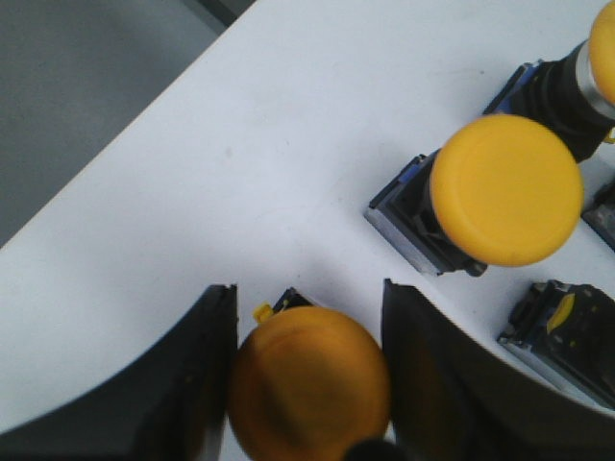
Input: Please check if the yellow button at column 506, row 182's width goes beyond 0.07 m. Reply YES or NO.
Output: NO
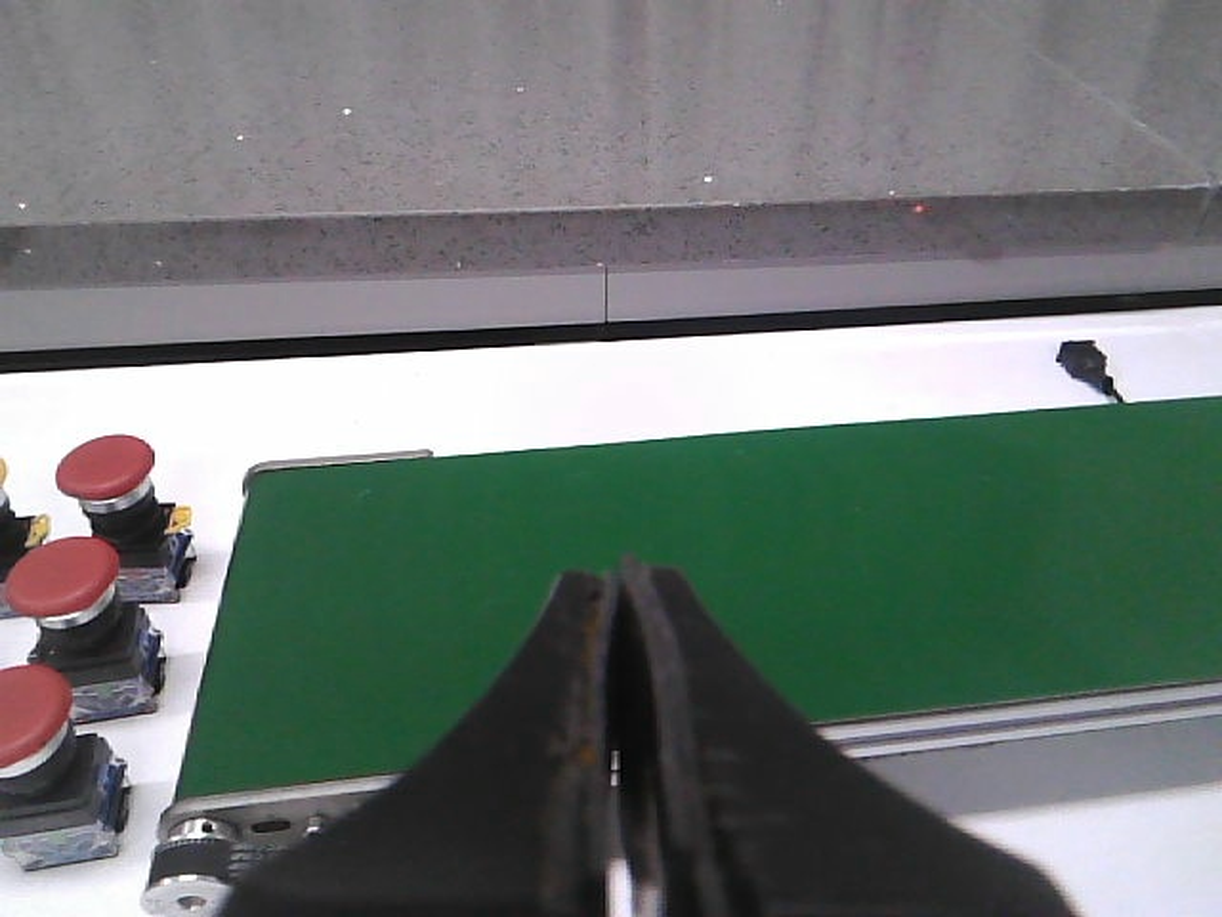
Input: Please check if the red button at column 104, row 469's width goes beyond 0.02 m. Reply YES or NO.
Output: YES
